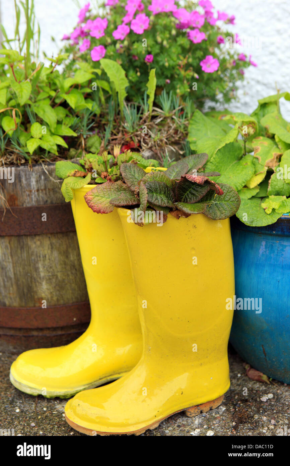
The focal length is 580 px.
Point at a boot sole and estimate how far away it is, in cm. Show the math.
Position in the image: (154, 425)
Opposite edges: (71, 426), (221, 403)
Apparent size = √((221 − 71)² + (426 − 403)²) = 152 px
Real size ≈ 21.1 cm
Depth = focal length × real size / apparent size = 580 × 21.1 / 152 = 80.5 cm
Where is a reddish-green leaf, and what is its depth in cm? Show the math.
Position in the image: (108, 195)
Opposite edges: (85, 200), (132, 193)
Apparent size = √((132 − 85)² + (200 − 193)²) = 48 px
Real size ≈ 6.3 cm
Depth = focal length × real size / apparent size = 580 × 6.3 / 48 = 76.1 cm
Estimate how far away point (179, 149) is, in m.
0.989
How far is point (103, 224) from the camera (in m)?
0.837
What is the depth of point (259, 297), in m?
0.825
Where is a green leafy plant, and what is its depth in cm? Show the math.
Position in the image: (165, 192)
Opposite edges: (84, 195), (235, 192)
Apparent size = √((235 − 84)² + (195 − 192)²) = 151 px
Real size ≈ 19.5 cm
Depth = focal length × real size / apparent size = 580 × 19.5 / 151 = 74.9 cm
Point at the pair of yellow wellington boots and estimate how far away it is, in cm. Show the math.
Position in the image: (150, 338)
Opposite edges: (90, 433), (193, 215)
Apparent size = √((193 − 90)² + (433 − 215)²) = 241 px
Real size ≈ 32.9 cm
Depth = focal length × real size / apparent size = 580 × 32.9 / 241 = 79.2 cm
